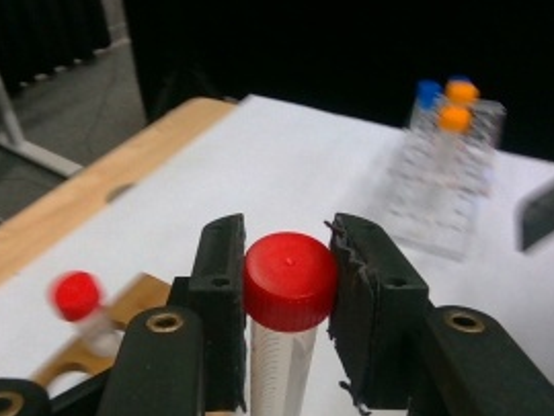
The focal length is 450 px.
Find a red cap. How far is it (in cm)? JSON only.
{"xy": [290, 267], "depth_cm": 9.1}
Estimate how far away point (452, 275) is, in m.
0.369
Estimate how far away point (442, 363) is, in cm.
6.2
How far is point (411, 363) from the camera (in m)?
0.075
